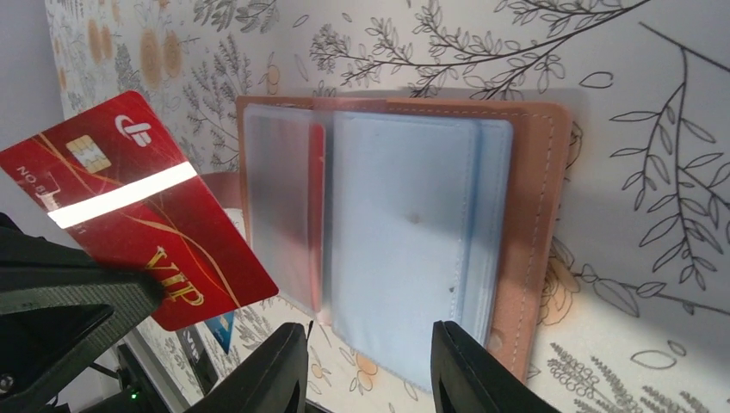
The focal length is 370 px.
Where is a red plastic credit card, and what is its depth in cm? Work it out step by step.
Location: (129, 215)
Edge pixels: (65, 121), (205, 320)
Size in the image = √((205 - 65)² + (320 - 121)²) = 243 px
Physical size ≈ 8.4 cm
Distance from the camera = focal length × physical size / size in the image = 370 × 8.4 / 243 = 12.8 cm
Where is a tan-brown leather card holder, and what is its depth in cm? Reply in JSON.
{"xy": [539, 223], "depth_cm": 10.1}
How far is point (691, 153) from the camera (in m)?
0.080
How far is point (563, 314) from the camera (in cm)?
10.4
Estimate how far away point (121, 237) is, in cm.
12.8
